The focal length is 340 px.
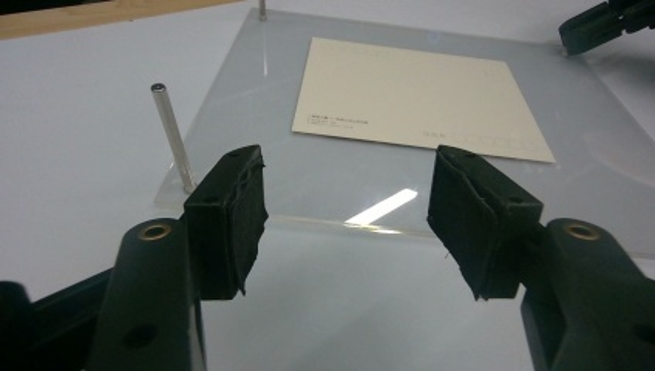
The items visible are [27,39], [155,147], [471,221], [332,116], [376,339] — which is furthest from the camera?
[27,39]

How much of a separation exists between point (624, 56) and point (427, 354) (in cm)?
40.9

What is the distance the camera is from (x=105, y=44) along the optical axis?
28.3 cm

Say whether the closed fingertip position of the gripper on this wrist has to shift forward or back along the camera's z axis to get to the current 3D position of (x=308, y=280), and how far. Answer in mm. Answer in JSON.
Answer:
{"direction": "forward", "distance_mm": 56}

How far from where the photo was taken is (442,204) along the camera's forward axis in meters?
0.10

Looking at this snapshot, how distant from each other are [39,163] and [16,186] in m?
0.02

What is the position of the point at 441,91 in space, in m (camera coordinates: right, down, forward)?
(0.095, -0.078, 0.280)

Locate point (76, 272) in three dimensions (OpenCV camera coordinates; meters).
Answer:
(-0.117, 0.041, 0.155)

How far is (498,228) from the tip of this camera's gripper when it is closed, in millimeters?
49

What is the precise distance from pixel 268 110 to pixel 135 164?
0.310 ft

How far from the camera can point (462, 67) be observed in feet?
1.02

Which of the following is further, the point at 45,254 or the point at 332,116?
the point at 332,116

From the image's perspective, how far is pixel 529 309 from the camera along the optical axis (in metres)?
0.07

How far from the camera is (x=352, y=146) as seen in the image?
8.99 inches

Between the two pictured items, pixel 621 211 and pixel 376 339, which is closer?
pixel 376 339

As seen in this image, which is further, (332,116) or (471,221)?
(332,116)

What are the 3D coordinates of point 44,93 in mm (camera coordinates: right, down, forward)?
(-200, -65, 234)

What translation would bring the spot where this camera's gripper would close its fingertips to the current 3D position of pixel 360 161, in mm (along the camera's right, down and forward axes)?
(17, -11, 112)

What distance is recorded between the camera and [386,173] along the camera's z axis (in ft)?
0.70

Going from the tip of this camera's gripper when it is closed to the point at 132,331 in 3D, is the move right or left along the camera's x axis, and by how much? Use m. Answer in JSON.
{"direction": "left", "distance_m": 0.034}

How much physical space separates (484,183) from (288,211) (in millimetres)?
124

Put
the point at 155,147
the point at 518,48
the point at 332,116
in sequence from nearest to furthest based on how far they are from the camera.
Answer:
1. the point at 155,147
2. the point at 332,116
3. the point at 518,48

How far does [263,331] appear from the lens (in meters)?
0.15

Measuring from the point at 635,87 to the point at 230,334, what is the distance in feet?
1.34

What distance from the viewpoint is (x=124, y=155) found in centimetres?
20.4

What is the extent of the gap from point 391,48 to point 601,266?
0.982 feet

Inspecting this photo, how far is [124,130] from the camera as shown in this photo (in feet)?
0.71
